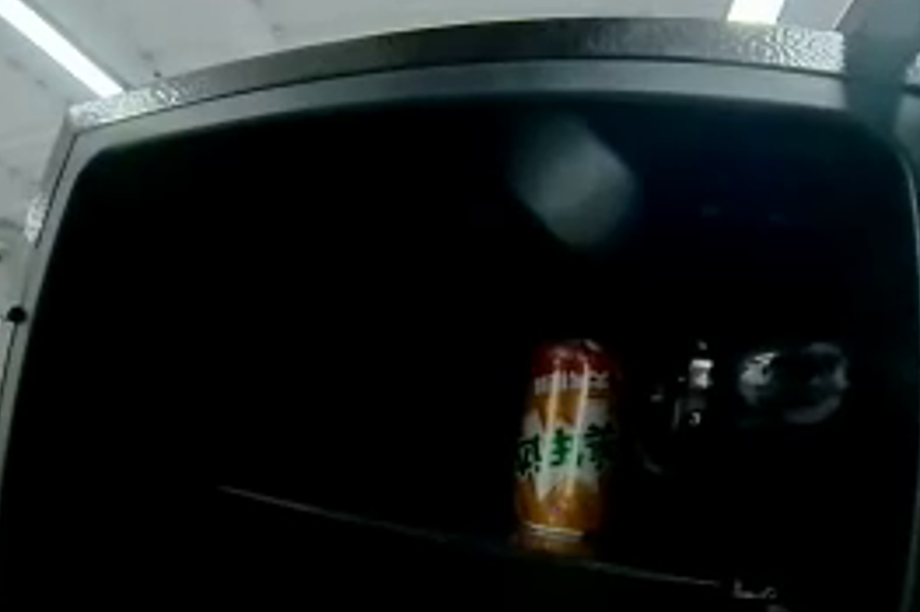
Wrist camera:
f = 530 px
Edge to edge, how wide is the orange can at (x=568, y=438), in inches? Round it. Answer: 2 inches
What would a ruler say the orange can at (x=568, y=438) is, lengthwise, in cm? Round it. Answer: 12 centimeters
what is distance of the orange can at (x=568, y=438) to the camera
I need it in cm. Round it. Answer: 29 centimeters
